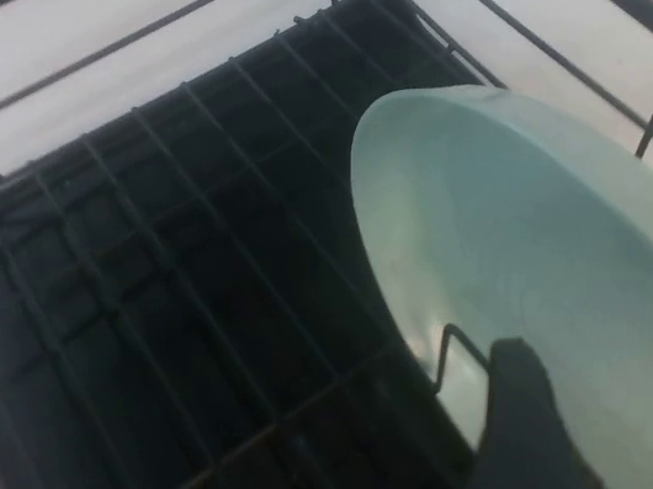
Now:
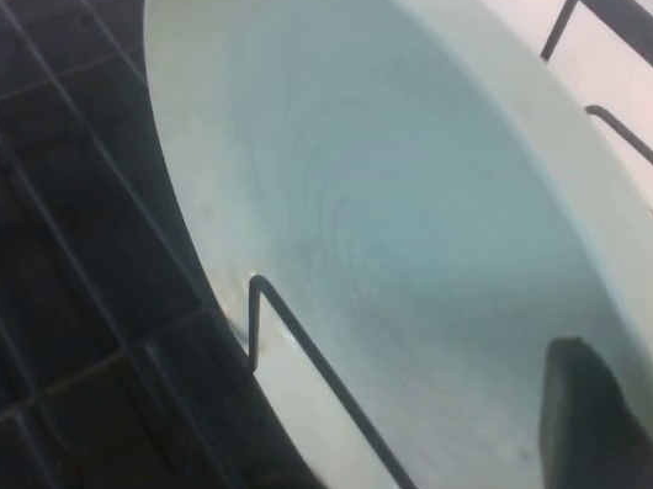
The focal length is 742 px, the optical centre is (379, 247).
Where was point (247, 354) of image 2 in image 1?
[433, 381]
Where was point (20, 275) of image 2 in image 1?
[245, 325]
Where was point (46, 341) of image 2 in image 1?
[273, 377]
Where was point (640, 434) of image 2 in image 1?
on the gripper
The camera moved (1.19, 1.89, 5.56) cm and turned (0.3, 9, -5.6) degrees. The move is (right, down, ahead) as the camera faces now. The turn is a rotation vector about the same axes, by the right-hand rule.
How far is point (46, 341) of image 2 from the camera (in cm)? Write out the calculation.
Match in image 1: (273, 377)
Lens distortion: small
Corrected for the turn = (273, 377) rotated by (-0.3, -9, 5.6) degrees = (137, 369)
Disparity in x = 137 - 46 = 91 px
Pixels from centre = 137 - 379 = -242 px
Depth = (focal length * move right - pixels from centre * move ahead) / disparity = (742 * 1.19 - (-242) * 5.56) / 91 = (882.98 - (-1345.52)) / 91 = 2228.5 / 91 = 24.5 cm
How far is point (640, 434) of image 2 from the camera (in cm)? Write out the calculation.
Match in image 1: it moves with the camera, so can't triangulate
Estimated depth ≈ 8.3 cm
